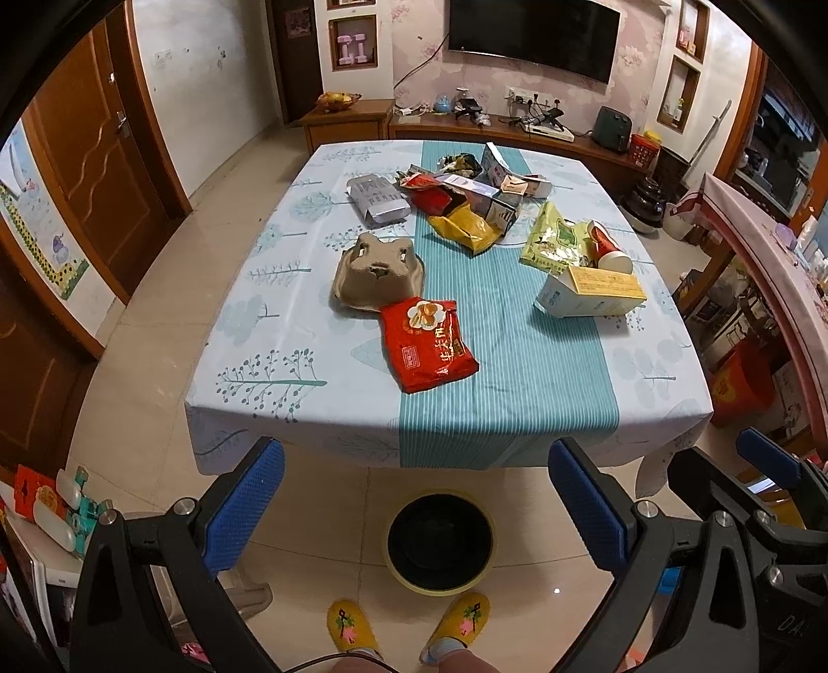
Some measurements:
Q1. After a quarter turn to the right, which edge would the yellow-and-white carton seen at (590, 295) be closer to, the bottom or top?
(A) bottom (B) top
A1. A

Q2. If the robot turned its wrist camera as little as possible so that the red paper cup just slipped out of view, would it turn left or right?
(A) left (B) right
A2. A

